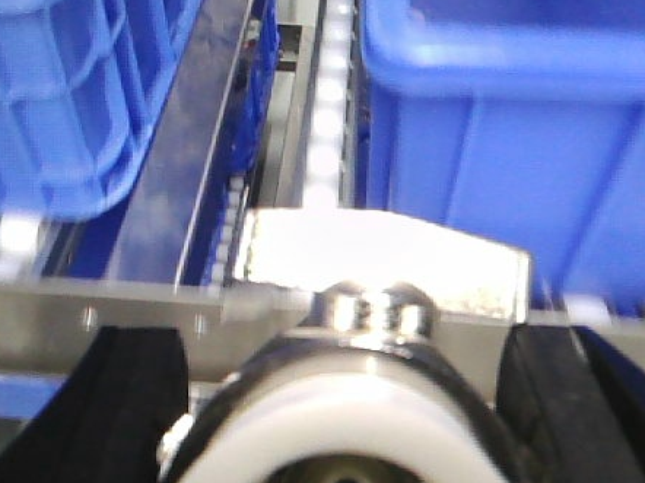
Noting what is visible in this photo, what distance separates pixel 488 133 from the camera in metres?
0.299

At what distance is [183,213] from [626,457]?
317mm

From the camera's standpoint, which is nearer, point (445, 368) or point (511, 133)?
point (445, 368)

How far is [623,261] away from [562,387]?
30.6 centimetres

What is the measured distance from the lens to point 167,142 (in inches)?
15.92

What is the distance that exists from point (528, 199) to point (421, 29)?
108mm

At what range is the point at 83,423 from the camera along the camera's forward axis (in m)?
0.090

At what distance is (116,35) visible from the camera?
1.222ft

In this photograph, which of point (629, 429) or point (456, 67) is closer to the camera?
point (629, 429)

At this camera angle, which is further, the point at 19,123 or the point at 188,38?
the point at 188,38

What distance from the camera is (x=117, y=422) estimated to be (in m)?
0.091

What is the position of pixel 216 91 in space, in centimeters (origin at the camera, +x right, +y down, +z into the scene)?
(-6.5, -9.3, 44.2)

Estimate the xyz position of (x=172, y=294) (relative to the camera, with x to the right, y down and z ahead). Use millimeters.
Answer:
(-72, 25, 353)

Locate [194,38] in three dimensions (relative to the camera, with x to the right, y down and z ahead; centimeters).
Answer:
(-8.5, -13.6, 47.6)

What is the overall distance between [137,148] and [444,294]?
0.333m

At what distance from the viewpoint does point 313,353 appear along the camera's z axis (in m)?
0.103

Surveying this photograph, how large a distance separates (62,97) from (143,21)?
0.276 feet

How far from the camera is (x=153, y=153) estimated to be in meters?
0.398

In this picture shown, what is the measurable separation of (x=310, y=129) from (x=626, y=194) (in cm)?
21.1

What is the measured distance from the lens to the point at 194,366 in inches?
14.31

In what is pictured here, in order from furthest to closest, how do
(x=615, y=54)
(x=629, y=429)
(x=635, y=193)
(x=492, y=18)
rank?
(x=492, y=18) > (x=635, y=193) > (x=615, y=54) > (x=629, y=429)

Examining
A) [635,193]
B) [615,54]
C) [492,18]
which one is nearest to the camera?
[615,54]

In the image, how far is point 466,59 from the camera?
0.265 meters
